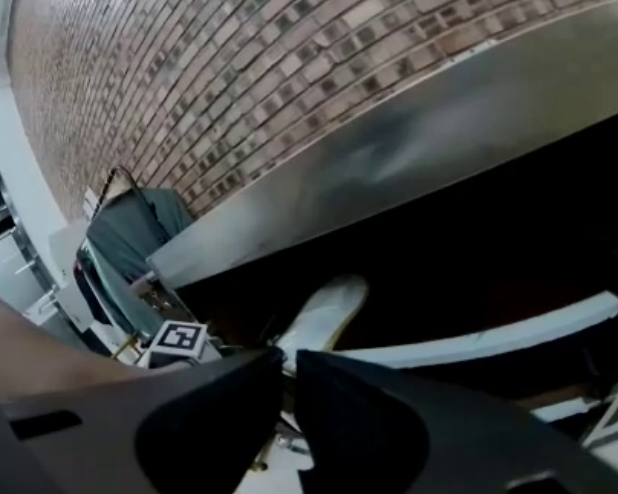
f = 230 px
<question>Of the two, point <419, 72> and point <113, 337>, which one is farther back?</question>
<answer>point <113, 337></answer>
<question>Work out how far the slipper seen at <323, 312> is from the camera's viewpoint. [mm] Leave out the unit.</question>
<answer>455</answer>
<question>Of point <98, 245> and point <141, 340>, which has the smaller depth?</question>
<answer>point <98, 245></answer>
